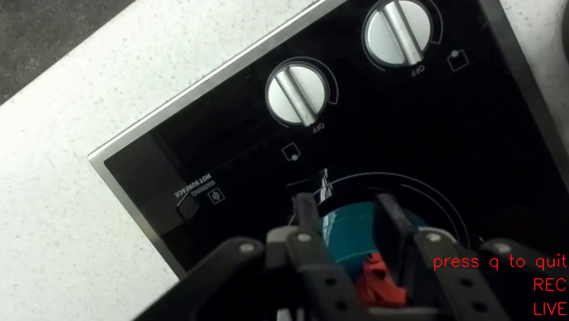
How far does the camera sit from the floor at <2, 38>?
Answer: 119.4 centimeters
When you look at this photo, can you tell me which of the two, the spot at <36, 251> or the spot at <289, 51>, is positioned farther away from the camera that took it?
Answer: The spot at <36, 251>
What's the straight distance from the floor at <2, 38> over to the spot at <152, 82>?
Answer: 122.8 centimeters
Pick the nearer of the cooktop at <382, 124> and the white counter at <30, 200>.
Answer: The cooktop
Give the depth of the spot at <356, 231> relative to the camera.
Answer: 23.9 centimeters
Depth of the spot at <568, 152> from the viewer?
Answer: 28.2 centimeters
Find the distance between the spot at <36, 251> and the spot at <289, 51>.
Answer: 27.5 centimeters
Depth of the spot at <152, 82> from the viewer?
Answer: 28.6 centimeters
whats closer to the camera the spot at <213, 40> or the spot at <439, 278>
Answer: The spot at <439, 278>
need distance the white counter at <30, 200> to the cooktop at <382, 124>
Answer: 28.9 centimeters
